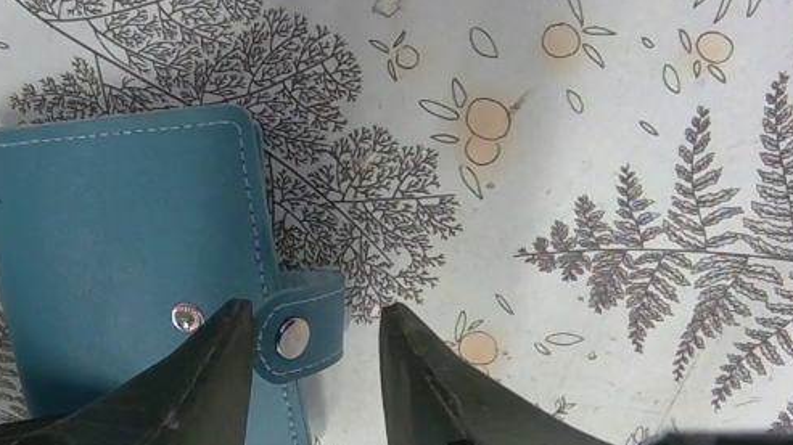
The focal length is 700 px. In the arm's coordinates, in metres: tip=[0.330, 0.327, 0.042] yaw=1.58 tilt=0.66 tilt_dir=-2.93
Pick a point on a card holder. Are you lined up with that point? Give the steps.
Card holder: at (124, 201)
Going straight down, the gripper lands at: (330, 285)
Error right in the image ~ -0.047 m
Error up in the image ~ 0.022 m
Image right, in the arm's axes = (cos(yaw), sin(yaw)) = (cos(1.58), sin(1.58)) = (-0.009, 1.000)
Image up, in the arm's axes = (-sin(yaw), cos(yaw)) = (-1.000, -0.009)
Move = error right * image right + error up * image up = -0.047 * (-0.009, 1.000) + 0.022 * (-1.000, -0.009) = (-0.022, -0.047) m
Goal = tip + move = (0.330, 0.327) + (-0.022, -0.047) = (0.308, 0.280) m
Distance to move = sqrt((-0.022)**2 + (-0.047)**2) = 0.052 m
Lined up (within 0.02 m)? 0.052 >= 0.02, so no
